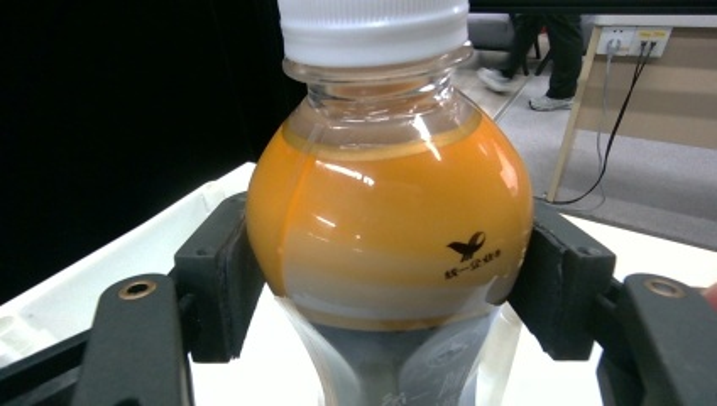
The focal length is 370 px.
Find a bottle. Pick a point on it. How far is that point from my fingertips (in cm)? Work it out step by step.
Where the fingertips would meet: at (386, 224), depth ≈ 11.2 cm
Bottle: at (389, 200), depth ≈ 6.0 cm
Forward = object depth - fingertip depth = 6.0 - 11.2 = -5.2 cm
Right of the fingertips ≈ -0.4 cm
Down from the fingertips ≈ -0.7 cm
Total distance = √(forward² + right² + down²) = √((-5.2)² + (-0.4)² + (-0.7)²) = 5.3 cm
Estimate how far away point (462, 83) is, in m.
2.86
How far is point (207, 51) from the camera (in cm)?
116.7
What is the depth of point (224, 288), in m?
0.07
